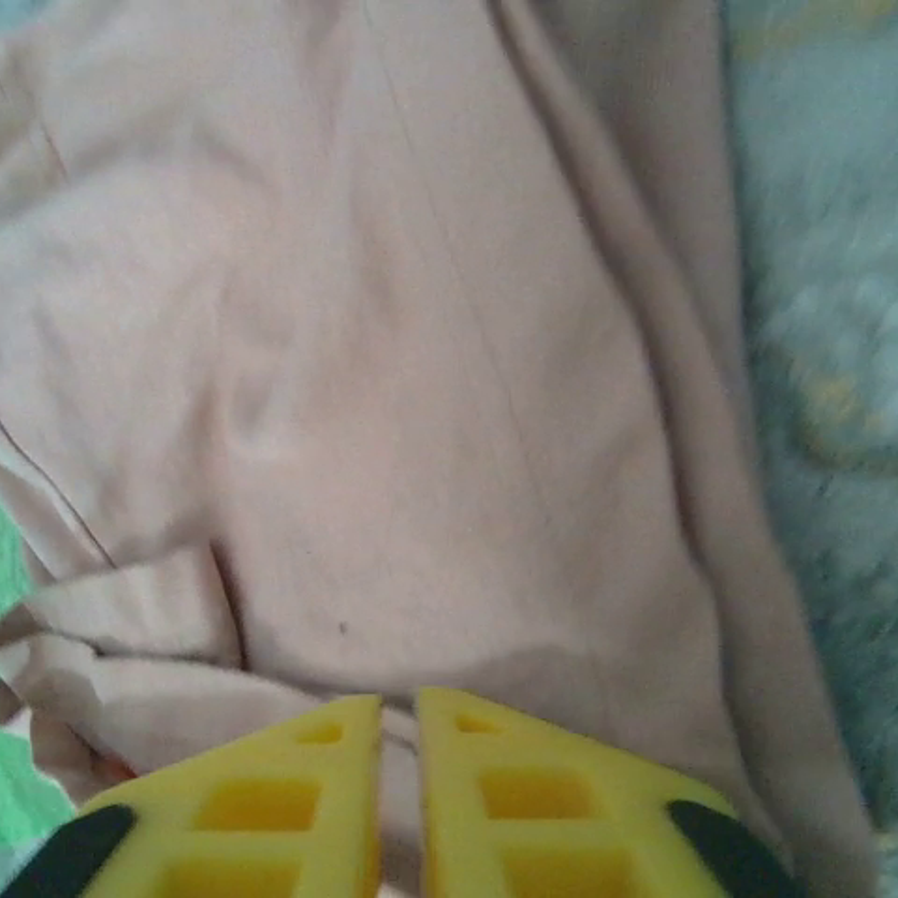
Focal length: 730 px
Horizontally speaking, is the cloth at column 253, row 262 right of the tool tip? Return JSON. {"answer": false}
What's the end-effector-frame vertical offset between the gripper's line and the cloth at column 253, row 262? Give it in millimetres. Return JSON. Positive means down. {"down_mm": -44}
